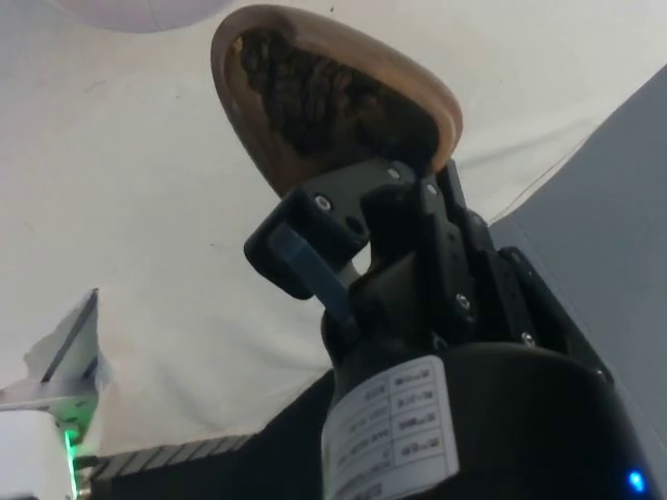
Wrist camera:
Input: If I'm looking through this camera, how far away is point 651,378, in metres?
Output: about 1.129 metres
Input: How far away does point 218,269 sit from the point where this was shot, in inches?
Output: about 23.3 inches
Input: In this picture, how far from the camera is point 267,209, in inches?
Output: about 21.4 inches
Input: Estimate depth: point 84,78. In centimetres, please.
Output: about 36.2 centimetres
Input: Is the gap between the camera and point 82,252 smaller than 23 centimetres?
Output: no
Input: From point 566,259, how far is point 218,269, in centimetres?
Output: about 76.7 centimetres
